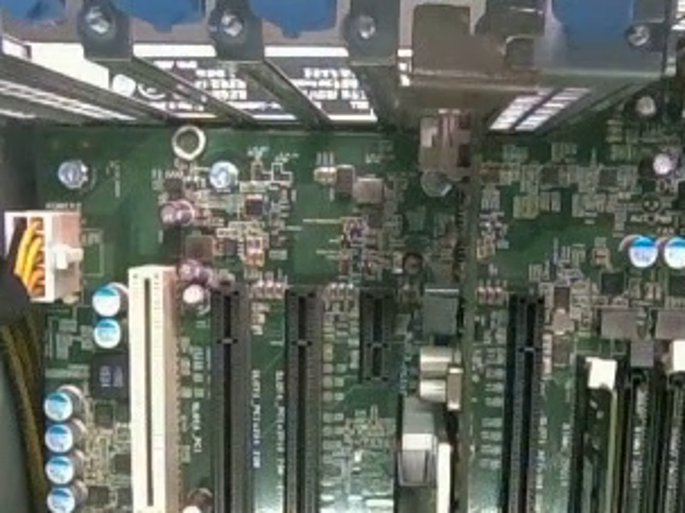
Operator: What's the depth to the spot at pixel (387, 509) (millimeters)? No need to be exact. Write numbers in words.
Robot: Two hundred fifty millimetres.
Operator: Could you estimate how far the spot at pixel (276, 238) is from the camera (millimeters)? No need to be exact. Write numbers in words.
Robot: Two hundred forty-nine millimetres.
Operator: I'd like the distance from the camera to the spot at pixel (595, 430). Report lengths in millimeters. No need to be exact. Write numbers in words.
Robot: Two hundred thirty millimetres.
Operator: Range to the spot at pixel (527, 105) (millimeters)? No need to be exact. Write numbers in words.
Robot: One hundred seventy-seven millimetres.
